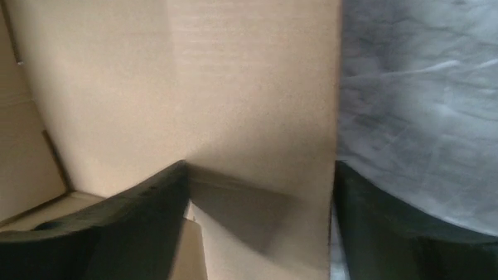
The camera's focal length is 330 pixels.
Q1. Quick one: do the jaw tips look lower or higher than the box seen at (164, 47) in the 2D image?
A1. Lower

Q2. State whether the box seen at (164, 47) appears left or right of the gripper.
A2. Left

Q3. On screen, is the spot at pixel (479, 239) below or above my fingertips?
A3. Below

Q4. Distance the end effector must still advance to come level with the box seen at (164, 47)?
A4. 85 millimeters

